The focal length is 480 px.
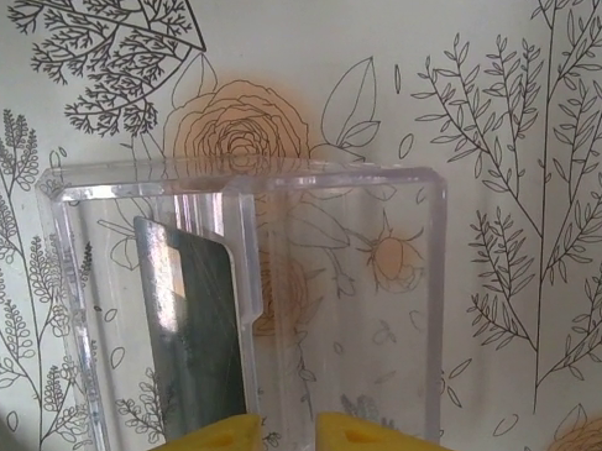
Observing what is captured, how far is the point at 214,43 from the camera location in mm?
129

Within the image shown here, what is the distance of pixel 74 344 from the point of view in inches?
5.32

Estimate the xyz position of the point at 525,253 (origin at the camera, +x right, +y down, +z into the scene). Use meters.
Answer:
(0.072, 0.009, 0.157)

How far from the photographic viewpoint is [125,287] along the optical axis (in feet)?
0.441

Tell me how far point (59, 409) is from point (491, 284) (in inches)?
5.50

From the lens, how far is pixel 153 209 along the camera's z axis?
0.419 feet

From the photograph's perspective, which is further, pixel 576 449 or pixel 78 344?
pixel 576 449

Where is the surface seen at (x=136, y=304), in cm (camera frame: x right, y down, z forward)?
(-4.7, 2.3, 13.6)

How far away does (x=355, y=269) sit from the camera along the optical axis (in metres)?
0.147

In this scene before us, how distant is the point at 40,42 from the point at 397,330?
0.425 ft

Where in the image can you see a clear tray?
[330,176]

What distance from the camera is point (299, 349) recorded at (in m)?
0.149

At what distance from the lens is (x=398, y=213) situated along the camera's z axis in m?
0.147

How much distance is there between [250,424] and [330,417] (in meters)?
0.015

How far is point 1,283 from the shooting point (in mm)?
129

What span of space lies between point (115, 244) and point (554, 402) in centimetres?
15.8

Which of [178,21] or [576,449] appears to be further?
[576,449]

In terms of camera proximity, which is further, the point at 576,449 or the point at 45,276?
the point at 576,449
